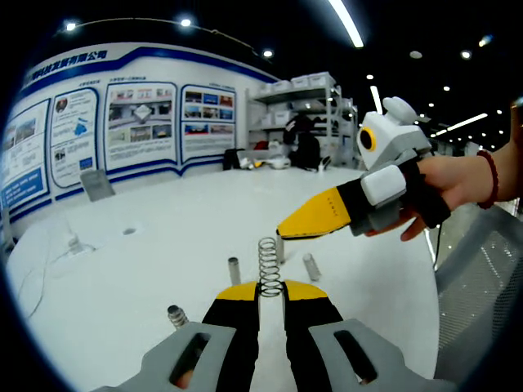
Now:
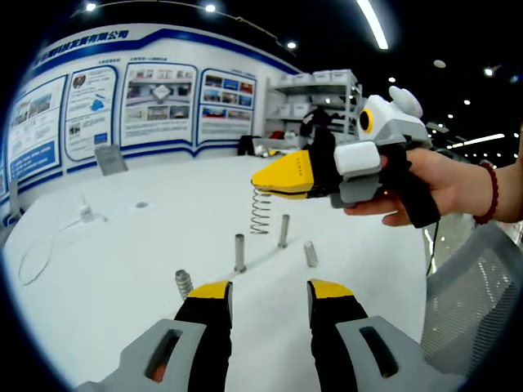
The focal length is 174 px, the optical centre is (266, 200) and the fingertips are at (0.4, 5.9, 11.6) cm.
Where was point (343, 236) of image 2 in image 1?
[343, 243]
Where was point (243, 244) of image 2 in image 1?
[237, 267]
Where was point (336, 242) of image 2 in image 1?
[336, 251]
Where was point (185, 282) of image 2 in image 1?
[179, 319]
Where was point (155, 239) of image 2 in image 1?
[146, 268]
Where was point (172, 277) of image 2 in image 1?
[165, 313]
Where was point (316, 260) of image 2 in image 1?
[319, 273]
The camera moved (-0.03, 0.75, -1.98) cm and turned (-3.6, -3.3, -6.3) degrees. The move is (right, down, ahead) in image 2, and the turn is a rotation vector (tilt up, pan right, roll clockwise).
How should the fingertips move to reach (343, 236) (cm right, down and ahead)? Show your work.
In image 1: (343, 243)
Lens distortion: small
Without the rotation = (343, 243) rotated by (3.6, 3.3, 6.3) degrees = (349, 241)
Disparity in x = 349 − 343 = 6 px, too small to triangulate
Depth by eye ≈ 32.6 cm
Right of the camera ≈ 15.8 cm
Down from the camera ≈ 7.4 cm
Offset = (right, down, depth) − fingertips = (15.8, 7.4, 32.6) − (0.4, 5.9, 11.6) = (15.4, 1.5, 21.0) cm
Between the fingers? no
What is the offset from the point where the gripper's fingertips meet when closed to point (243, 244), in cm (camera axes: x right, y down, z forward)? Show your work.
In image 1: (237, 267)
Lens distortion: small
Without the rotation = (237, 267) rotated by (3.6, 3.3, 6.3) degrees = (241, 251)
Disparity in y = 251 − 244 = 7 px, too small to triangulate
Depth by eye ≈ 20.7 cm
Right of the camera ≈ -2.9 cm
Down from the camera ≈ 5.4 cm
Offset = (right, down, depth) − fingertips = (-2.9, 5.4, 20.7) − (0.4, 5.9, 11.6) = (-3.3, -0.5, 9.1) cm
Between the fingers? no
